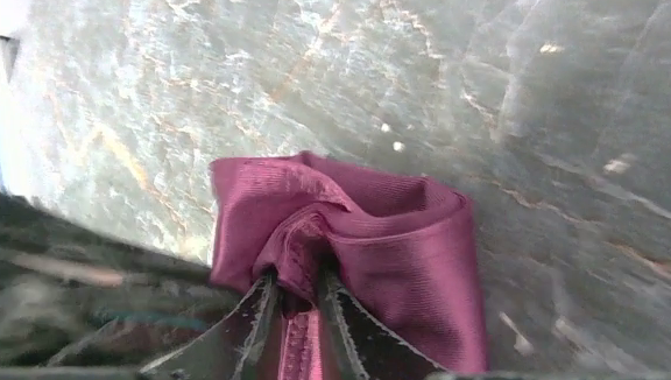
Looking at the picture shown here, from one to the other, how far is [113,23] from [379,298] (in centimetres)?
26.0

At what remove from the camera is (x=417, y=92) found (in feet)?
0.46

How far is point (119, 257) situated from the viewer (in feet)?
0.37

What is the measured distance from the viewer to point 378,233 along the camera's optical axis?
4.61 inches

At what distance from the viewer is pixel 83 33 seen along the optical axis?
0.34m

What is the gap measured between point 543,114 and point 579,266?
34mm

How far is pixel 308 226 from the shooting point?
0.13 meters

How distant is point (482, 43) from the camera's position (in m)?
0.13

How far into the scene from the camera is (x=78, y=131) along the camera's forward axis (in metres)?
0.33

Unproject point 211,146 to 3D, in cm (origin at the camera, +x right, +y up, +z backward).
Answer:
(-5.3, 1.8, -21.3)

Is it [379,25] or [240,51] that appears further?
[240,51]

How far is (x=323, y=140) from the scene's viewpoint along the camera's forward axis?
0.17 m

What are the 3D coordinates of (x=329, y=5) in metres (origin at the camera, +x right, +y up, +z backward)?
(-0.002, 0.060, -0.169)

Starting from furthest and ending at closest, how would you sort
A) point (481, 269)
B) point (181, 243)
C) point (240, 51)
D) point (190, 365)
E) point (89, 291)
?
point (181, 243)
point (240, 51)
point (481, 269)
point (89, 291)
point (190, 365)

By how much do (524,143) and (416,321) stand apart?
1.89 inches

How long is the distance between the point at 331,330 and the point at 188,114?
6.27 inches

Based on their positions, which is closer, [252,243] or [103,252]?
[103,252]

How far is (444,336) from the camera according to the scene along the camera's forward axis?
11.8 cm

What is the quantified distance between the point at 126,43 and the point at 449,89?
218mm

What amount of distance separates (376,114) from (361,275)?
0.05 metres

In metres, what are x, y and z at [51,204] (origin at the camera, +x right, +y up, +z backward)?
(-0.214, -0.011, -0.367)

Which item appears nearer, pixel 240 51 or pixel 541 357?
pixel 541 357

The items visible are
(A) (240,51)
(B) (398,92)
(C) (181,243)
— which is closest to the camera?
(B) (398,92)
